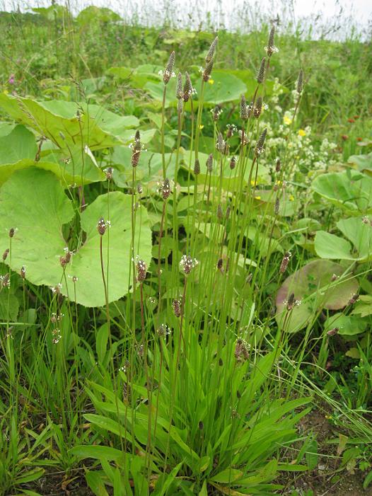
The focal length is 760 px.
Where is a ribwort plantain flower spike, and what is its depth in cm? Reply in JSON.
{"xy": [136, 149], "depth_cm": 84.6}
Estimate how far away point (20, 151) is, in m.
1.397
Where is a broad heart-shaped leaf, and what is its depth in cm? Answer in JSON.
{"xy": [110, 249], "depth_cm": 129.7}
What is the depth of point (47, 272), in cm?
121.6
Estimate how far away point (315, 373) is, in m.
1.317
